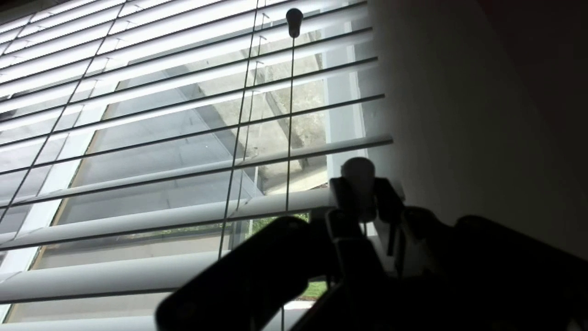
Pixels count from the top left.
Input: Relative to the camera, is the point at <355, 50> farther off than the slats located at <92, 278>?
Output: Yep
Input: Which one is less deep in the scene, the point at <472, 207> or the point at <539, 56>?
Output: Of the point at <472, 207> and the point at <539, 56>, the shallower in depth is the point at <472, 207>.
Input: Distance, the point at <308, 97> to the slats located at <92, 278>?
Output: The direct distance between the point at <308, 97> and the slats located at <92, 278> works out to 23.7cm.
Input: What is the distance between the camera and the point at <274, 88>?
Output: The range from the camera to the point at <274, 88> is 32.2cm.
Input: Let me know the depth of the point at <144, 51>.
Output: The point at <144, 51> lies at roughly 43.9cm from the camera.
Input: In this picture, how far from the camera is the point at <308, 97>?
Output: Relative to the camera, the point at <308, 97> sits at a depth of 32.0cm.
